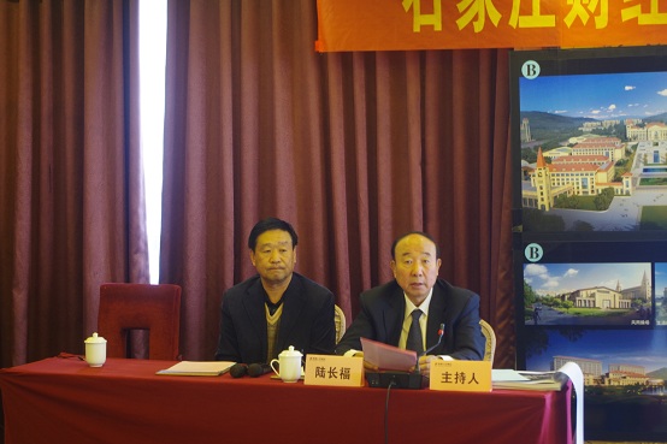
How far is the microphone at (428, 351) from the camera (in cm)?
517.1
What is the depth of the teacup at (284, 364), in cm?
519.2
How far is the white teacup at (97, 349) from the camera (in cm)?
565.0
